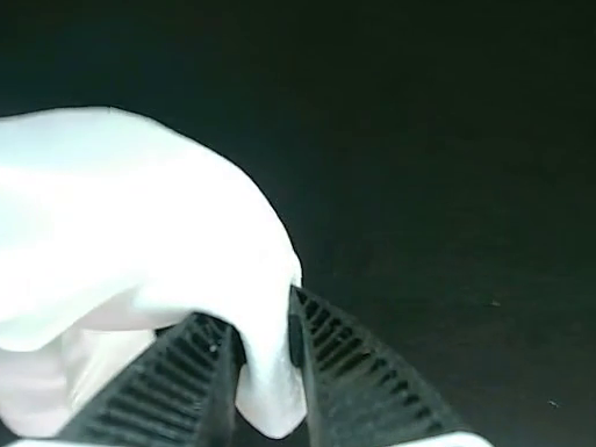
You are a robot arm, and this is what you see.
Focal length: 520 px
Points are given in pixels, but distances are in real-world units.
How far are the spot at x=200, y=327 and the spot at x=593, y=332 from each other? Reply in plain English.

distance from the spot at x=200, y=327 to the spot at x=593, y=332 is roughly 26.7 cm

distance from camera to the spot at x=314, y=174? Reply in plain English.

Relative to the camera, the spot at x=314, y=174 sits at a depth of 28.9 cm.

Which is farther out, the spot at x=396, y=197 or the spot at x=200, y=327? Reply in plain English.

Of the spot at x=396, y=197 and the spot at x=200, y=327, the one with the larger depth is the spot at x=396, y=197.

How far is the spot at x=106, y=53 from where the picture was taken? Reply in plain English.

The depth at the spot at x=106, y=53 is 28.3 cm.

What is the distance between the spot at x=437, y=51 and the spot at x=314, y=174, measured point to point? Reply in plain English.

Straight-line distance, the spot at x=437, y=51 to the spot at x=314, y=174: 10.3 cm.

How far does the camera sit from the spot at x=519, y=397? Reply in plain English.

The spot at x=519, y=397 has a depth from the camera of 29.1 cm.

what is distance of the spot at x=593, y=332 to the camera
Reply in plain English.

The z-distance from the camera to the spot at x=593, y=332 is 29.8 cm.

